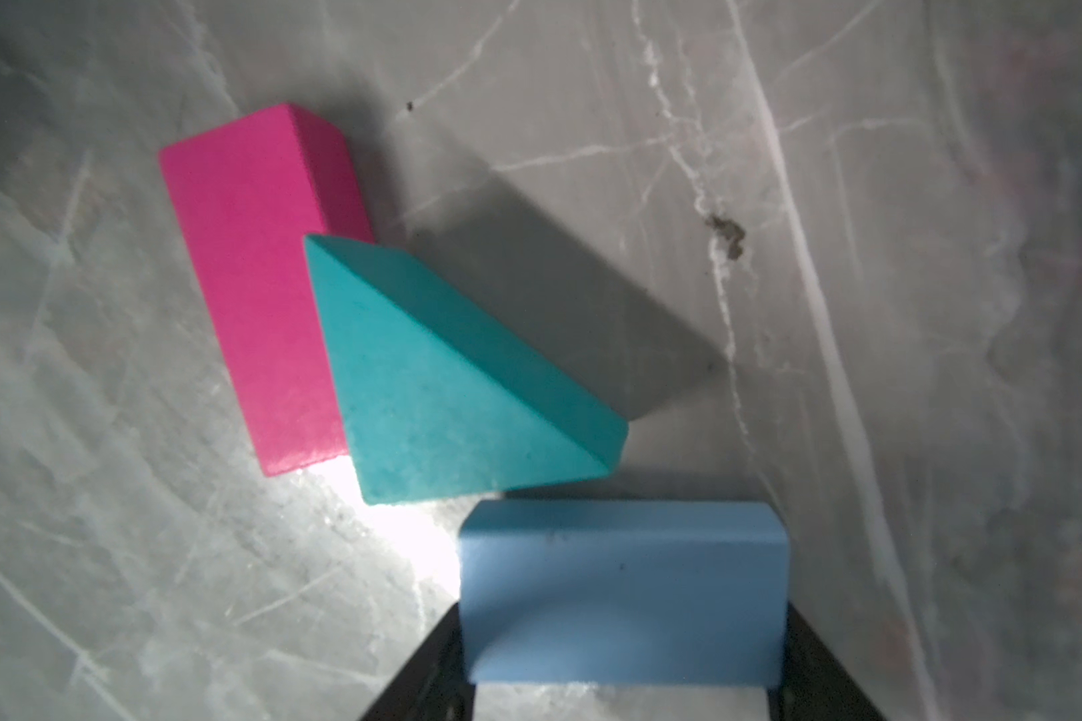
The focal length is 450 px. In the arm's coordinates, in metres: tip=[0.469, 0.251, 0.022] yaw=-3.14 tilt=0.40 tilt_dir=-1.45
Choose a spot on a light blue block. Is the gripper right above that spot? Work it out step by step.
Light blue block: at (619, 591)
Spot straight below the gripper: (619, 634)
Gap right in the picture: about 0.000 m
Gap up in the picture: about 0.015 m
Picture right, in the arm's axes = (cos(yaw), sin(yaw)) = (cos(-3.14), sin(-3.14)) = (-1.000, -0.002)
Picture up, in the arm's axes = (-sin(yaw), cos(yaw)) = (0.002, -1.000)
Move = gap right * picture right + gap up * picture up = 0.000 * (-1.000, -0.002) + 0.015 * (0.002, -1.000) = (0.000, -0.015) m
Goal = tip + move = (0.469, 0.251) + (0.000, -0.015) = (0.469, 0.236) m
Distance to move = sqrt(0.000^2 + (-0.015)^2) = 0.015 m
Lined up (within 0.02 m)? 0.015 < 0.02, so yes
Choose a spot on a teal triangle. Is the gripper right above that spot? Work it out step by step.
Teal triangle: at (433, 397)
Spot straight below the gripper: (619, 634)
Gap right in the picture: about -0.030 m
Gap up in the picture: about 0.049 m
Picture right, in the arm's axes = (cos(yaw), sin(yaw)) = (cos(-3.14), sin(-3.14)) = (-1.000, -0.002)
Picture up, in the arm's axes = (-sin(yaw), cos(yaw)) = (0.002, -1.000)
Move = gap right * picture right + gap up * picture up = -0.030 * (-1.000, -0.002) + 0.049 * (0.002, -1.000) = (0.030, -0.049) m
Goal = tip + move = (0.469, 0.251) + (0.030, -0.049) = (0.499, 0.202) m
Distance to move = sqrt(0.030^2 + (-0.049)^2) = 0.057 m
Lined up (within 0.02 m)? 0.057 >= 0.02, so no
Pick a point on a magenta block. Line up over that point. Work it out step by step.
Magenta block: at (253, 280)
Spot straight below the gripper: (619, 634)
Gap right in the picture: about -0.068 m
Gap up in the picture: about 0.067 m
Picture right, in the arm's axes = (cos(yaw), sin(yaw)) = (cos(-3.14), sin(-3.14)) = (-1.000, -0.002)
Picture up, in the arm's axes = (-sin(yaw), cos(yaw)) = (0.002, -1.000)
Move = gap right * picture right + gap up * picture up = -0.068 * (-1.000, -0.002) + 0.067 * (0.002, -1.000) = (0.068, -0.067) m
Goal = tip + move = (0.469, 0.251) + (0.068, -0.067) = (0.537, 0.184) m
Distance to move = sqrt(0.068^2 + (-0.067)^2) = 0.095 m
Lined up before the move (within 0.02 m)? 0.095 >= 0.02, so no
